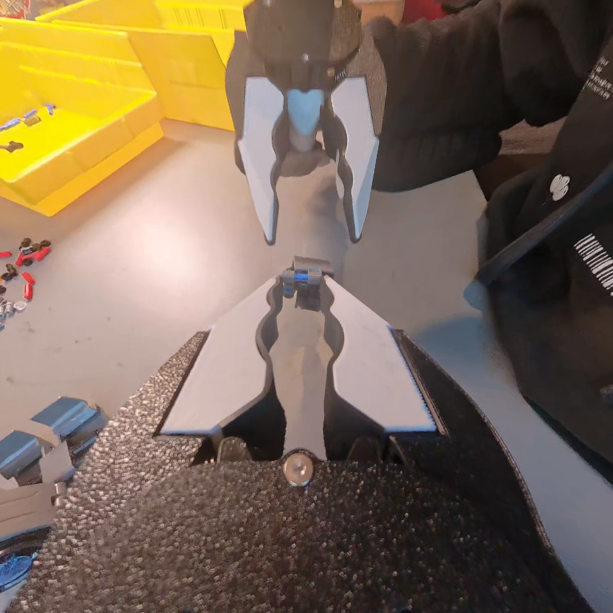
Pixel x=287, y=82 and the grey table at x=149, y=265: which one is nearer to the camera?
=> Pixel x=287, y=82
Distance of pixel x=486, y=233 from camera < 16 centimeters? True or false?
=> False
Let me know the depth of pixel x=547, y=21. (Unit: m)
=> 0.214 meters
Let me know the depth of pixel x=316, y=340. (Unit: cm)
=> 20.0 centimeters
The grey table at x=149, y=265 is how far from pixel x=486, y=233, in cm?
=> 32.5 centimeters
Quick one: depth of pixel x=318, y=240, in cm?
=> 25.2 centimeters
